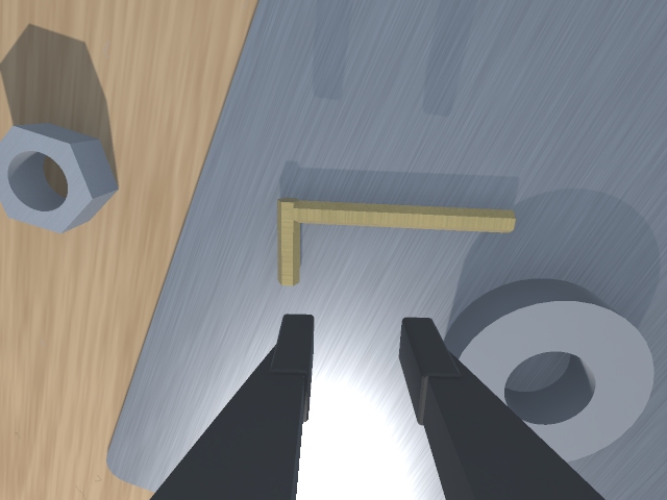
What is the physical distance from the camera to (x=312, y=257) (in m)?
0.162

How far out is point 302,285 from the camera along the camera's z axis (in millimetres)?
166

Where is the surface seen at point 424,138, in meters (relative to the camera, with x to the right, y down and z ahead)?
(0.031, -0.038, 0.145)

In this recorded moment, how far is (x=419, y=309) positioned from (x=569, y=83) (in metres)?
0.093

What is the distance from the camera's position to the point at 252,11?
13.6cm

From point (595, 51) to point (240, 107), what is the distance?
116 millimetres

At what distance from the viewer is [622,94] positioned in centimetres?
13.7

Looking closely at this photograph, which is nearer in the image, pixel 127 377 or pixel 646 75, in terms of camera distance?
pixel 646 75

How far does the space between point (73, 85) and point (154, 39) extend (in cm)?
3.4

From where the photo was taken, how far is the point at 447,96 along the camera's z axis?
0.140 m

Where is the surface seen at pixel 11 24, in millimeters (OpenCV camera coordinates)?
(-107, -75, 141)

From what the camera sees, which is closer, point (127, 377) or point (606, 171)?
point (606, 171)

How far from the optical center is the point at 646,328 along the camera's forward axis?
6.47 inches

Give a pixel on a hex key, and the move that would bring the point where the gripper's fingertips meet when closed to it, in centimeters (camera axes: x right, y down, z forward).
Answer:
(375, 218), offset (0.8, -3.7, 2.0)

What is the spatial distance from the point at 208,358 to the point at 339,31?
136 mm

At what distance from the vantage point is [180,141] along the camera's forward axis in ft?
0.496

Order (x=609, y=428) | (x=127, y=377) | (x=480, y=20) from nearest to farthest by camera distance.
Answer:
(x=480, y=20), (x=609, y=428), (x=127, y=377)

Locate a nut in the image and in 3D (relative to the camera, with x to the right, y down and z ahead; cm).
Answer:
[32, 185], at (-10.8, -2.3, 15.2)

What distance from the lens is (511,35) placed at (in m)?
0.133
